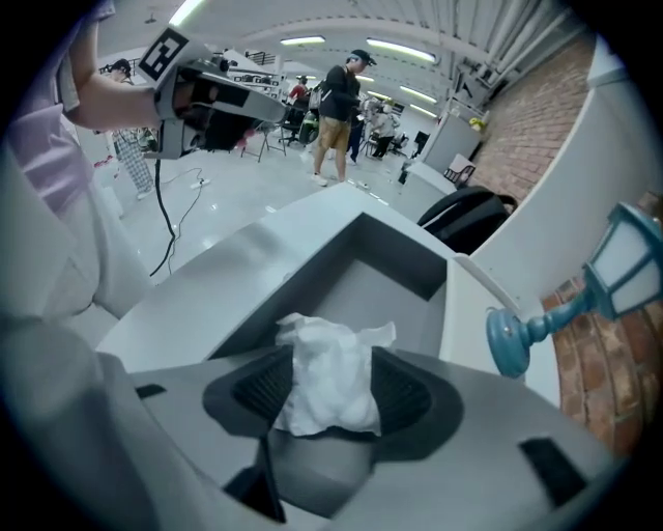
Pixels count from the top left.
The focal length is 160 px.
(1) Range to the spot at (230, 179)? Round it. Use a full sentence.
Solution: The spot at (230, 179) appears at a camera distance of 5 ft.
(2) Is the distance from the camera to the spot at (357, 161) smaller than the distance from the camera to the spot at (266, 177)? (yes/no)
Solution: No.
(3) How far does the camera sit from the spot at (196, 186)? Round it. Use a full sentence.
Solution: The distance between the camera and the spot at (196, 186) comes out to 5 ft.
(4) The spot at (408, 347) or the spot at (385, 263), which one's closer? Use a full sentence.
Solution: Of the spot at (385, 263) and the spot at (408, 347), the lower depth value goes to the spot at (408, 347).
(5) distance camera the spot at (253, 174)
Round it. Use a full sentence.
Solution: Along the camera's viewing axis, the spot at (253, 174) is 6 ft out.
